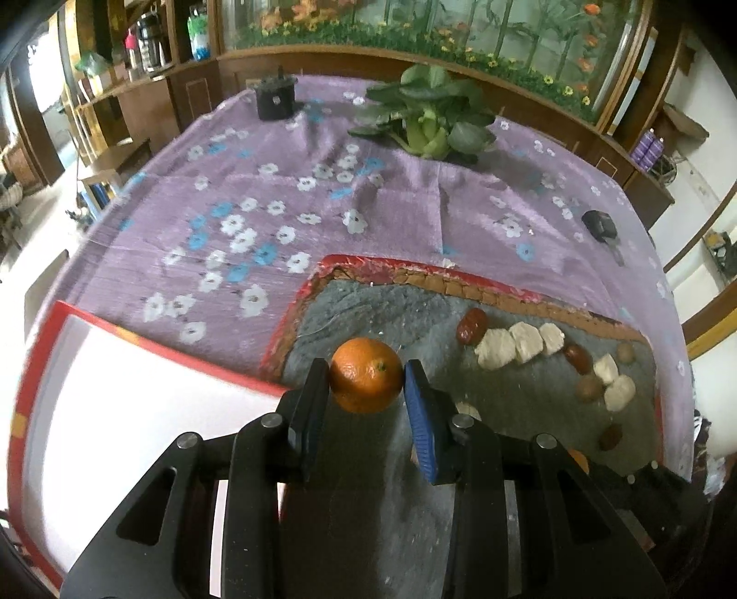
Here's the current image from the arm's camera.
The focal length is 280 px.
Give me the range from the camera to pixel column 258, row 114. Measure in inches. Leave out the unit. 13.6
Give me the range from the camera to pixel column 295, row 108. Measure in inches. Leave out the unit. 13.8
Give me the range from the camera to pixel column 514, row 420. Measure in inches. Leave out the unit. 6.6
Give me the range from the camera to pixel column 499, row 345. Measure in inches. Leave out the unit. 6.9
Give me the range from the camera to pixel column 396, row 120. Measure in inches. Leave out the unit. 11.6
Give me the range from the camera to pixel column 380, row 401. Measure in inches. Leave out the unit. 4.4
